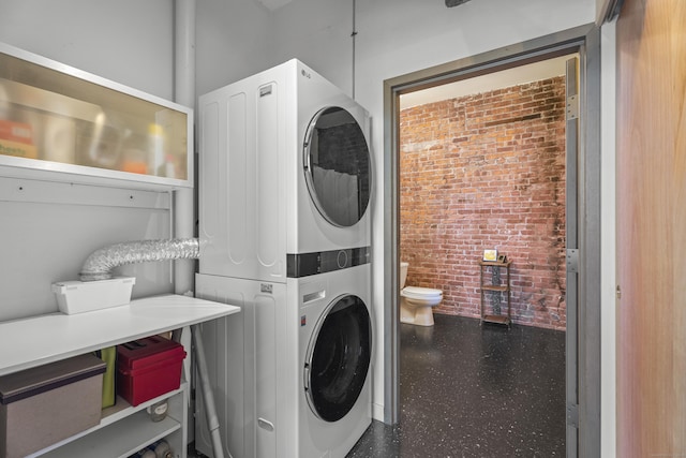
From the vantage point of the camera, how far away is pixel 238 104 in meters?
1.58

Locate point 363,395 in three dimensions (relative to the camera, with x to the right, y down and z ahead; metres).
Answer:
(0.13, 1.01, 1.90)

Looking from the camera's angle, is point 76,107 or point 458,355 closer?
point 76,107

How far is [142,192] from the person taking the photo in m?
1.69

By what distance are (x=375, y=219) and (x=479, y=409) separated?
58.4 inches

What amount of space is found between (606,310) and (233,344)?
178cm

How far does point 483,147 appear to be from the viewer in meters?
3.99

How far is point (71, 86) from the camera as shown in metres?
1.19

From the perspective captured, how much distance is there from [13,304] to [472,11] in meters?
2.59

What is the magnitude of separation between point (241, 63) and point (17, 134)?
5.22 ft

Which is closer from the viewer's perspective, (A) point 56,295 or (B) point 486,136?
(A) point 56,295

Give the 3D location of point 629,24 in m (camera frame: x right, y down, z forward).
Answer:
(1.03, -0.73, 1.12)

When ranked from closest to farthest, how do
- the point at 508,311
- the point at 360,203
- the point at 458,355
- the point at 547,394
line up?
the point at 360,203 < the point at 547,394 < the point at 458,355 < the point at 508,311

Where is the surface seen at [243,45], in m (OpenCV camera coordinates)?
(-0.74, -1.36, 2.32)

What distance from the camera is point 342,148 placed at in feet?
5.54

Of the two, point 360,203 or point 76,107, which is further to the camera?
point 360,203

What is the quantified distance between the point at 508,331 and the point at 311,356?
3032mm

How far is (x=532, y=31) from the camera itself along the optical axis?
5.17ft

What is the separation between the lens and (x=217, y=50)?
213cm

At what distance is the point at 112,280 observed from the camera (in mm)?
1402

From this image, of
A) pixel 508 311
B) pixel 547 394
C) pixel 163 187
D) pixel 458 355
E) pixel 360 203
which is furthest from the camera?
pixel 508 311

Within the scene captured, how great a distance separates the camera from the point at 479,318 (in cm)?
405

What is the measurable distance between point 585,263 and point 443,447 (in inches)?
49.7
